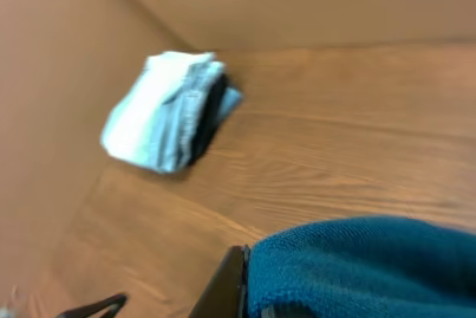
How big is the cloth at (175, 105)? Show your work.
Physical size ≈ 27.4 cm
Endpoints: (135, 164), (211, 53)
Size in pixels = √((211 − 135)² + (164 − 53)²) = 135 px
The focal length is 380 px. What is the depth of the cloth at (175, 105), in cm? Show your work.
Distance from the camera = focal length × physical size / size in pixels = 380 × 27.4 / 135 = 77.1 cm
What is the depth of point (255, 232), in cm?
61.5
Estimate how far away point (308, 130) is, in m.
0.663
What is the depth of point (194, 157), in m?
0.808
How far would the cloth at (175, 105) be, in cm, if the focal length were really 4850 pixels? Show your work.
Distance from the camera = focal length × physical size / size in pixels = 4850 × 27.4 / 135 = 984.4 cm
